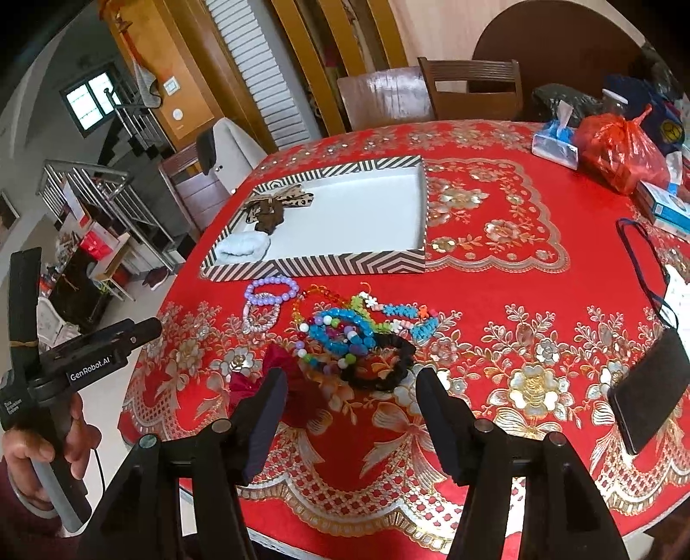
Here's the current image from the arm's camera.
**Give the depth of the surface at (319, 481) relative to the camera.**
About 192 mm from the camera.

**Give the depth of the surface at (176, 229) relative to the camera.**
About 2028 mm from the camera.

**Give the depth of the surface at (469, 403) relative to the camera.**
About 195 mm from the camera.

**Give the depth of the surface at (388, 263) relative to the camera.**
About 277 mm from the camera.

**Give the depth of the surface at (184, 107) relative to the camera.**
About 809 mm from the camera.

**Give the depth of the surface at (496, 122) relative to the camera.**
About 482 mm from the camera.

